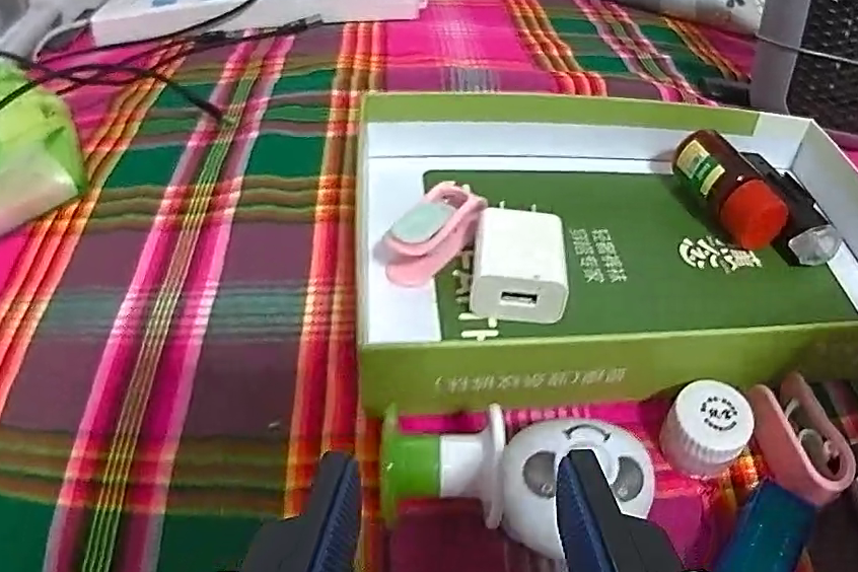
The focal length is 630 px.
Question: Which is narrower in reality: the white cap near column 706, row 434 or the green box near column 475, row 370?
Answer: white cap

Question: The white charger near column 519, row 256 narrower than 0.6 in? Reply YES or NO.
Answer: NO

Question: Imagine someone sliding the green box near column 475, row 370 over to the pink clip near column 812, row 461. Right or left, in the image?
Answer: right

